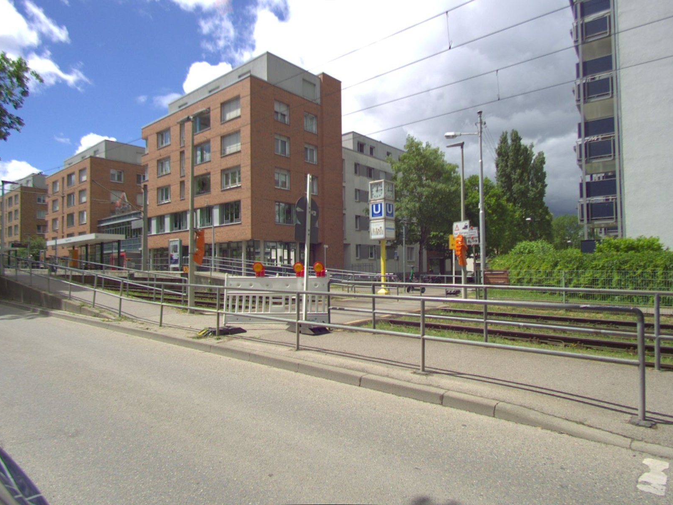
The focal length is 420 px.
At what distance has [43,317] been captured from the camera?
1156cm

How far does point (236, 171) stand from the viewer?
34111 mm

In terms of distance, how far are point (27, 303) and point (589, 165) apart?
954 inches

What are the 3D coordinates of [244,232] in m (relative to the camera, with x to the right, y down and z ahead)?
(-7.26, -1.54, 32.92)

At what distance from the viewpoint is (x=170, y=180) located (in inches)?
1597

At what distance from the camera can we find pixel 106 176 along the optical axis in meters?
55.6

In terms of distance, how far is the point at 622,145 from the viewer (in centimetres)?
1775

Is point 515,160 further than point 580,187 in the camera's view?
Yes

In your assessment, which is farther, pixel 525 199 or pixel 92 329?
pixel 525 199

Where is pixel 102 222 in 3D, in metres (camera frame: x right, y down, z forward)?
(-29.98, -3.72, 53.53)

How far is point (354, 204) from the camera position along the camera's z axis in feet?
146

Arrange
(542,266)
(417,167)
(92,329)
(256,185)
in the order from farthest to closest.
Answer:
(417,167)
(256,185)
(542,266)
(92,329)

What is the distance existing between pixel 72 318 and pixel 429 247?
41.9 metres

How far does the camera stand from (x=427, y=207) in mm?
36508

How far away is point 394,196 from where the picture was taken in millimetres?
17684

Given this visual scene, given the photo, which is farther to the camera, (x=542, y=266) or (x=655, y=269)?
(x=542, y=266)

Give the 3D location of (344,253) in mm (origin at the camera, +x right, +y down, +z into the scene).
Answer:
(848, 132, 43800)

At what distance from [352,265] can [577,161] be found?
26.3m

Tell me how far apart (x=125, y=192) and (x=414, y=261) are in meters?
40.2

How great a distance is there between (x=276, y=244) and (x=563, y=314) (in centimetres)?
2684

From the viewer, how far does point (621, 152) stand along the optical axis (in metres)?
18.6

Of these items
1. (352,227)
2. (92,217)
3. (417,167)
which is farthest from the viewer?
(92,217)

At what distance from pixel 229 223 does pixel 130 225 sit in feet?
68.0
